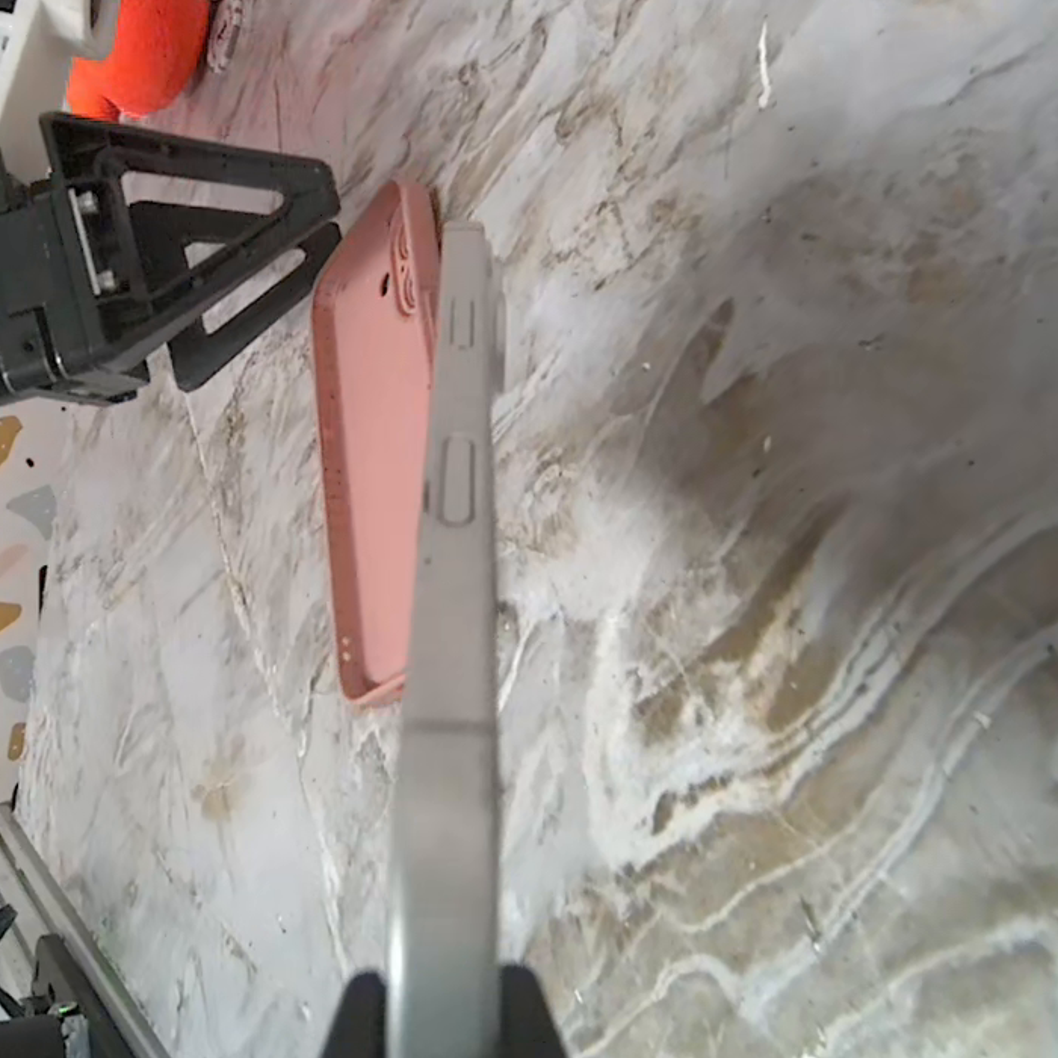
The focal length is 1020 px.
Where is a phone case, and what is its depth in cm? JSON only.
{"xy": [374, 440], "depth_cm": 33.9}
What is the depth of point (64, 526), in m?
0.689
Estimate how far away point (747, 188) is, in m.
0.217
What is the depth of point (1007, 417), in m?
0.163
